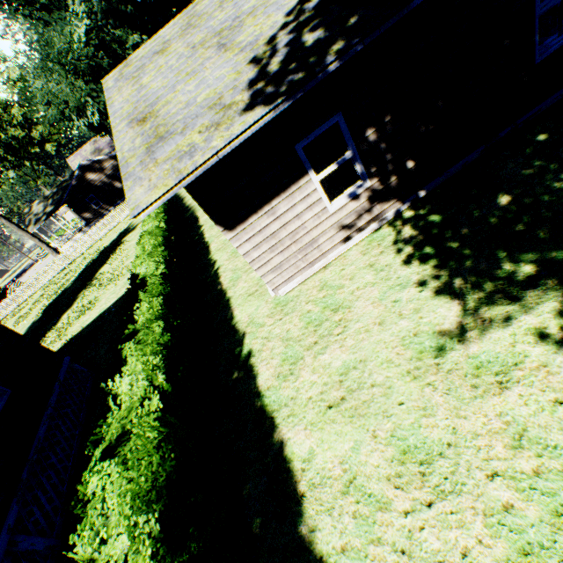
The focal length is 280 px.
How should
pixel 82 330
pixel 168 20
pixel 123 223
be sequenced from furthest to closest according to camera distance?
pixel 123 223, pixel 168 20, pixel 82 330

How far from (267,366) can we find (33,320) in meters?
23.9

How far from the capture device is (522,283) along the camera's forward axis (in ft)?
13.4

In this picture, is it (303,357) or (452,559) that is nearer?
(452,559)

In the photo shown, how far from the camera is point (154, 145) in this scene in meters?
4.59

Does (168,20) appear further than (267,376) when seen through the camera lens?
Yes

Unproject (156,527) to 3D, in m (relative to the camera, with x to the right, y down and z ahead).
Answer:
(-1.27, 2.50, 2.86)

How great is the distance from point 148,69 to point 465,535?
385 inches

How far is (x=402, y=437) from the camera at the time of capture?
3.62m

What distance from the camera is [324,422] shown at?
4.29m

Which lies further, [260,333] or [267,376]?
[260,333]

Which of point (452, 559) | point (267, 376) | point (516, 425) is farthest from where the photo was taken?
point (267, 376)

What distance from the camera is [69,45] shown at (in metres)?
28.0

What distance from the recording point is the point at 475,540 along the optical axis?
2.74 metres

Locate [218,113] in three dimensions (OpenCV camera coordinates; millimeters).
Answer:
(-933, -2499, 4176)

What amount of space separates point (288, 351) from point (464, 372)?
2978 mm

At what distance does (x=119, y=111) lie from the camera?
6.11 metres

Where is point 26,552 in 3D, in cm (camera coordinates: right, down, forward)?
(-458, 486, 506)

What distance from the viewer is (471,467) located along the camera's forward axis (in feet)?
10.2

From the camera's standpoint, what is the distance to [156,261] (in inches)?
327

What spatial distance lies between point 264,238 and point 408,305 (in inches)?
122

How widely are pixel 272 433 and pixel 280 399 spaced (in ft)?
1.79

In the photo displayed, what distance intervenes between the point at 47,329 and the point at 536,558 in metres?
21.9
